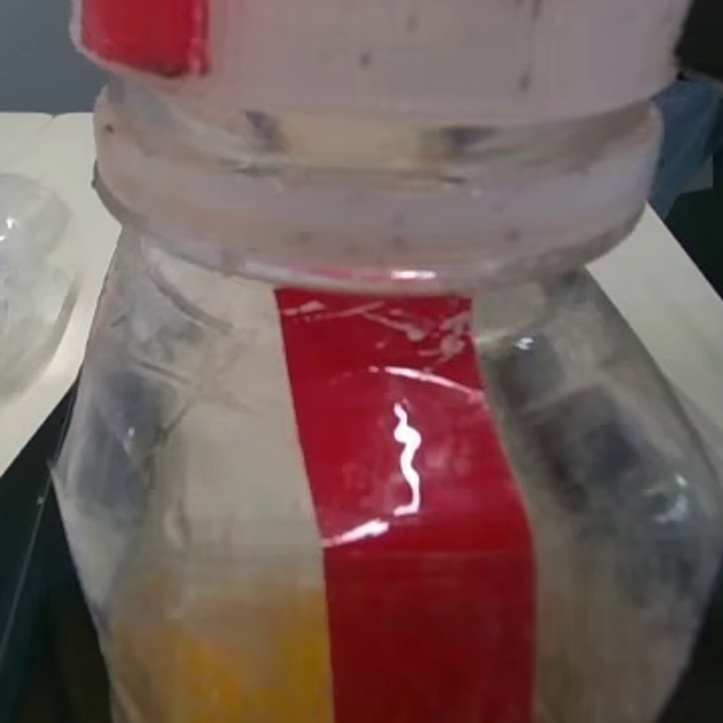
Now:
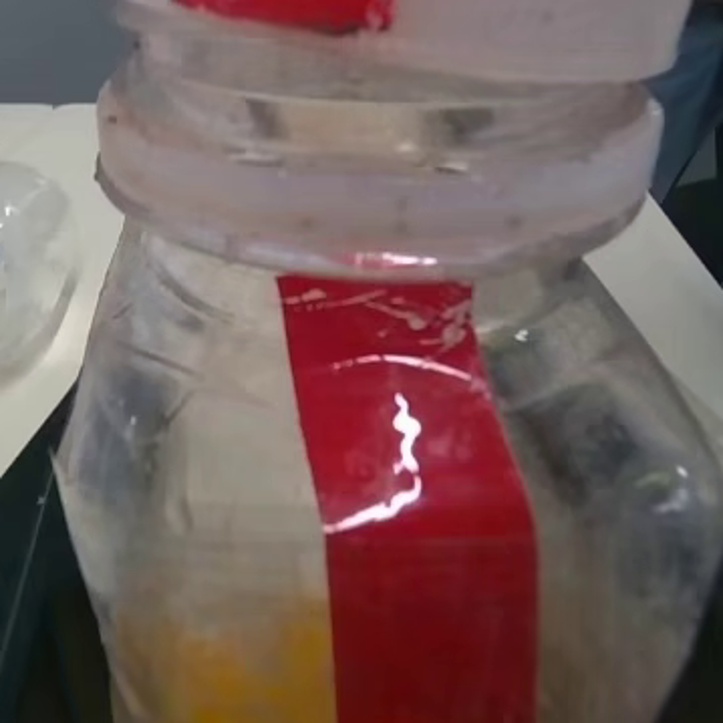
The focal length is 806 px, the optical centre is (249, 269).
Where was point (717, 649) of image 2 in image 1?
on the gripper
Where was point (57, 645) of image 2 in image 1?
on the gripper
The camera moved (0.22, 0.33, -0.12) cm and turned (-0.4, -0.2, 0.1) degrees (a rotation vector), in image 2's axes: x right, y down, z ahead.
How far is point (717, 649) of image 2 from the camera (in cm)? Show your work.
Same point in image 1: it moves with the camera, so can't triangulate
Estimated depth ~ 6.3 cm
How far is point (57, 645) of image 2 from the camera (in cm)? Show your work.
Same point in image 1: it moves with the camera, so can't triangulate
Estimated depth ~ 6.1 cm
